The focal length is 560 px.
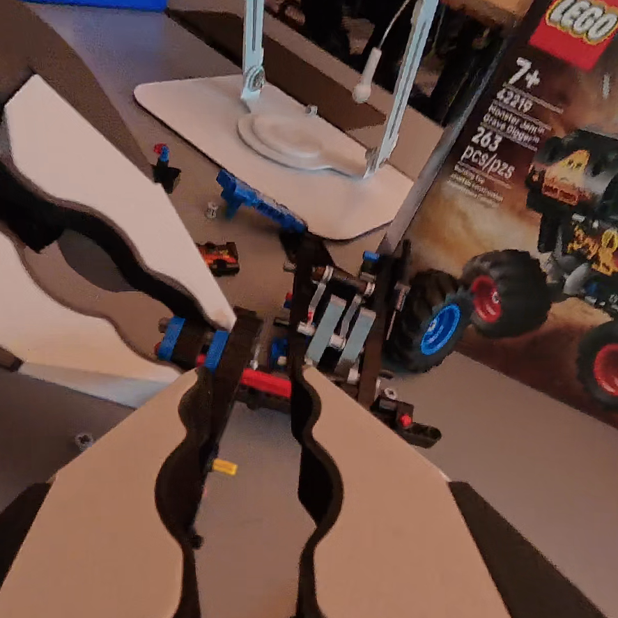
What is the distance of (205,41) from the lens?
2.106 ft

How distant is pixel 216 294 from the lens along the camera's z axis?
0.177 m

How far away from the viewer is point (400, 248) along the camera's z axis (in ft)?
1.150

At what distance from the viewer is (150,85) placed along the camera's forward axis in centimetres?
50.4

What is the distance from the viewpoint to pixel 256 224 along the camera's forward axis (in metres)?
0.403

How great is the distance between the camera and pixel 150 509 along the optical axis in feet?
0.264

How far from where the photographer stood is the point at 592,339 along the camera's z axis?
34.3 centimetres

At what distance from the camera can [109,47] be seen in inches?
21.27

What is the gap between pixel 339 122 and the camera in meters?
0.598
